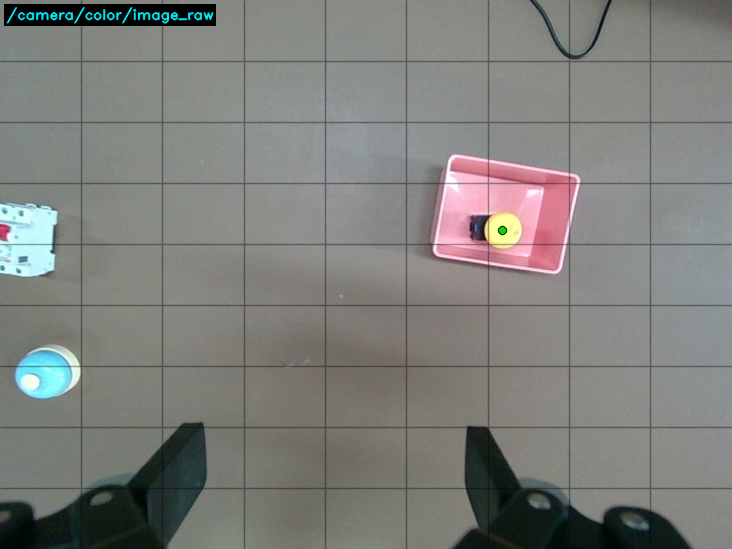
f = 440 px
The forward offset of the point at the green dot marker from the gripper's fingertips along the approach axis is 31cm.
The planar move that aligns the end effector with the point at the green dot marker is 15cm right and 7cm up.
